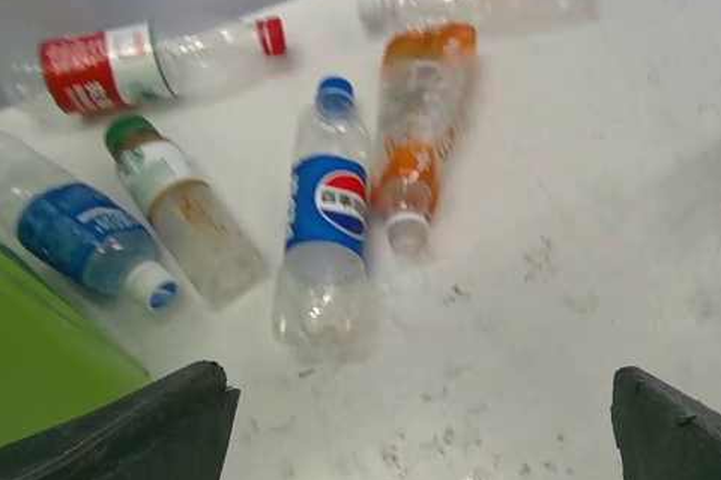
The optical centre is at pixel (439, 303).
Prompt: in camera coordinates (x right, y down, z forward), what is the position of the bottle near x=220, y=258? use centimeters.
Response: -15.4, -3.2, 45.6

